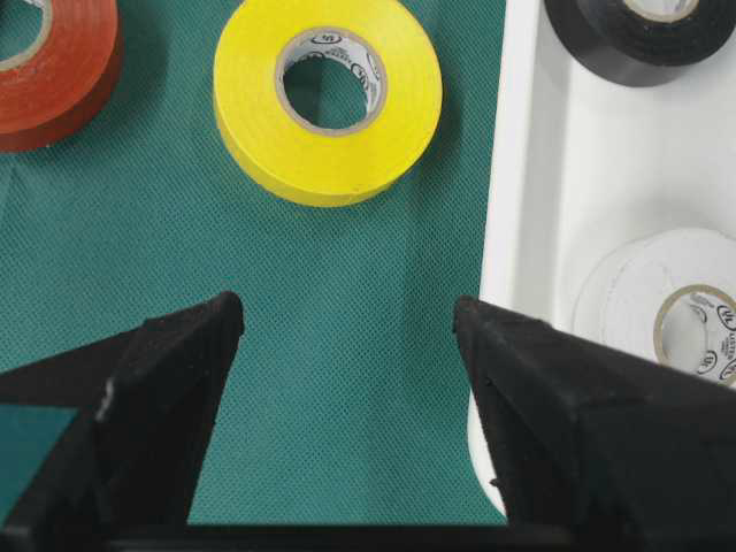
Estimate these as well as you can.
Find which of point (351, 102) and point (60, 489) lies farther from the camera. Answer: That's point (351, 102).
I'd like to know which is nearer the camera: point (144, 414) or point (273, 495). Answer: That's point (144, 414).
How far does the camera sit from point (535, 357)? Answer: Somewhere near 11.0 cm.
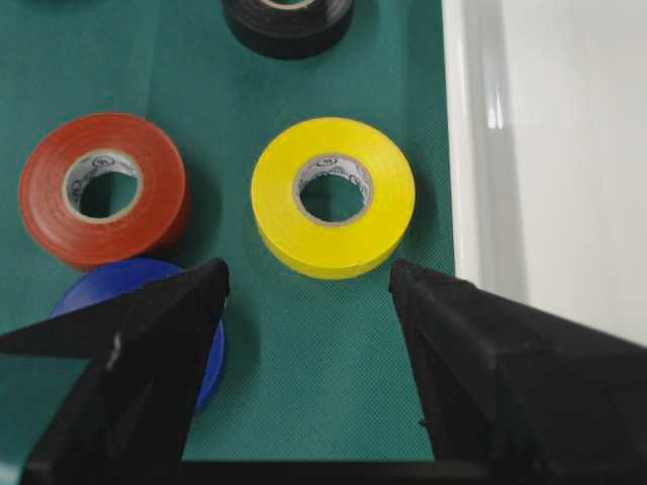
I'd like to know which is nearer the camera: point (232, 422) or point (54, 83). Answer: That's point (232, 422).
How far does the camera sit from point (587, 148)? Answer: Somewhere near 32.4 cm.
